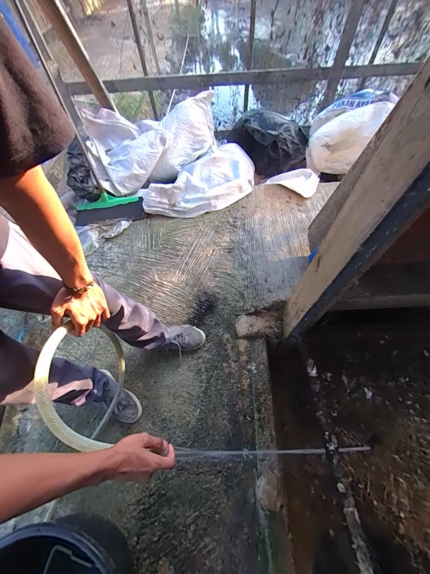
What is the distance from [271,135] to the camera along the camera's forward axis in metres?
1.285

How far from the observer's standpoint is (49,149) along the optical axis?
0.229 metres

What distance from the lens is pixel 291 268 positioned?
96.6 centimetres

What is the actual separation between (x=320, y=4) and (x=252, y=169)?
1289 mm

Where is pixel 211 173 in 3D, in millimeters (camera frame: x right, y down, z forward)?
(-18, -612, 1198)

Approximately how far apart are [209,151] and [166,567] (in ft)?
5.914

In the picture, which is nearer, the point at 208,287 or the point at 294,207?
the point at 208,287

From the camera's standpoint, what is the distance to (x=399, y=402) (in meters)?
1.030

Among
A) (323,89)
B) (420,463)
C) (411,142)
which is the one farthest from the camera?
(323,89)

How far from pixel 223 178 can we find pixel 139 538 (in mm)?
1604

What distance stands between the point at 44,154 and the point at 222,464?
1048 millimetres

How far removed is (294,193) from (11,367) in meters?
1.338

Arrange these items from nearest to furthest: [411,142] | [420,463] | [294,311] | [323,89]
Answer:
[411,142], [294,311], [420,463], [323,89]

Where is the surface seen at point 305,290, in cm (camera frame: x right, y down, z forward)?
(28.8, 1.0, 70.3)

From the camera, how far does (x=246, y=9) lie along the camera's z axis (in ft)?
5.507

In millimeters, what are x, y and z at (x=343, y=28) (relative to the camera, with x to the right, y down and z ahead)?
(885, -1782, 1530)

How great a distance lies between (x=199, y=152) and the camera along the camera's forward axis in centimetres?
124.4

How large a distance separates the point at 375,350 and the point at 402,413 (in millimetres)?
281

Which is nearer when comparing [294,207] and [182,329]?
[182,329]

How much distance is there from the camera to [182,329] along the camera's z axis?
97.0 cm

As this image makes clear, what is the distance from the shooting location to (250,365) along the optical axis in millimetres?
928

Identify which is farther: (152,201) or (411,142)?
(152,201)

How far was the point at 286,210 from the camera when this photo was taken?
45.63 inches
